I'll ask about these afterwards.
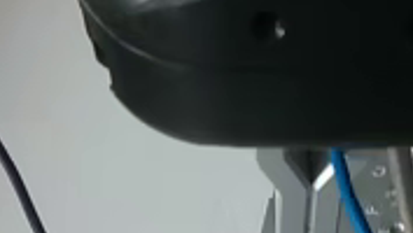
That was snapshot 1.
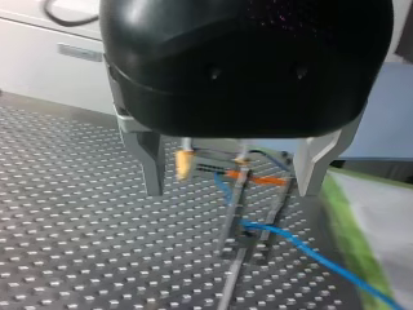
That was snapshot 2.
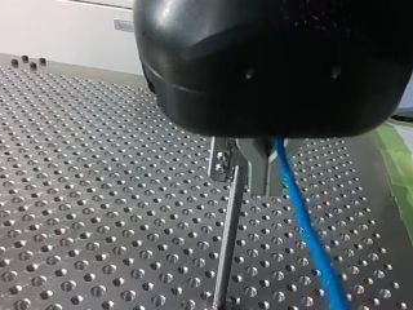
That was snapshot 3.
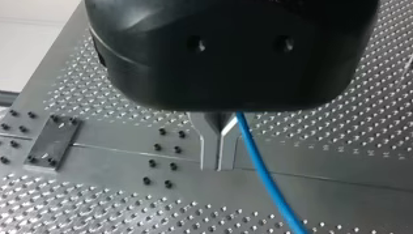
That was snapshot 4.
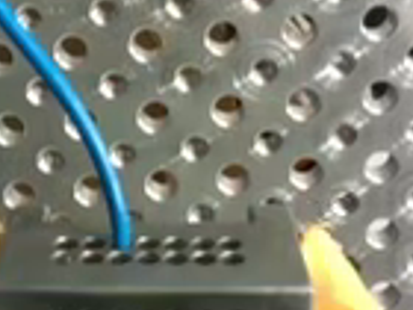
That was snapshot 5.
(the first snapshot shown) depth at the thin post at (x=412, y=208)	25 centimetres
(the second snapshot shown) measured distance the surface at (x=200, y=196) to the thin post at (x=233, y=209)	28 centimetres
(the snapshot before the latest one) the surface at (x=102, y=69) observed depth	69 centimetres
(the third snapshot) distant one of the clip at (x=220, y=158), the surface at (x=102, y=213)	the surface at (x=102, y=213)
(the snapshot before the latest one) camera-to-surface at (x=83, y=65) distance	70 centimetres
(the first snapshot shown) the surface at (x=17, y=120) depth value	129 centimetres
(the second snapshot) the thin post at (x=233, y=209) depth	22 centimetres
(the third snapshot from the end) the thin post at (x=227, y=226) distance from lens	22 centimetres
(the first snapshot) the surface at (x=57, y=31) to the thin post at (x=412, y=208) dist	123 centimetres
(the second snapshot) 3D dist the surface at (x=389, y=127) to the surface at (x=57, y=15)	86 centimetres
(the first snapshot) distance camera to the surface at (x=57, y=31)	141 centimetres
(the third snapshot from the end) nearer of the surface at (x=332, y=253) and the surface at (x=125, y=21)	the surface at (x=332, y=253)
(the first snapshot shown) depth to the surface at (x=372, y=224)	30 centimetres
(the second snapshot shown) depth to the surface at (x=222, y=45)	8 centimetres
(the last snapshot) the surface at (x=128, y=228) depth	12 centimetres
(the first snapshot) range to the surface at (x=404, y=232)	27 centimetres
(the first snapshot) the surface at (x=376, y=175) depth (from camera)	32 centimetres
